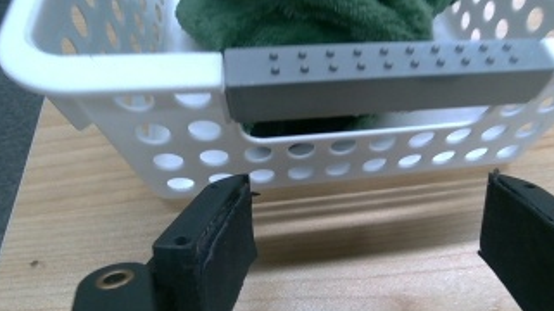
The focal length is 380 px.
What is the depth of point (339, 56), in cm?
8.6
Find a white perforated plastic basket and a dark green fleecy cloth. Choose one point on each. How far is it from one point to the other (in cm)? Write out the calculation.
White perforated plastic basket: at (119, 68), depth ≈ 7.9 cm
Dark green fleecy cloth: at (244, 9), depth ≈ 14.8 cm
Gap across the image ≈ 4.5 cm
Depth gap = 14.8 - 7.9 = 6.9 cm
Distance = √(gap across the image² + depth gap²) = √(4.5² + 6.9²) = 8.2 cm
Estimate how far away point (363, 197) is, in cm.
15.5
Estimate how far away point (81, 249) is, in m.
0.14
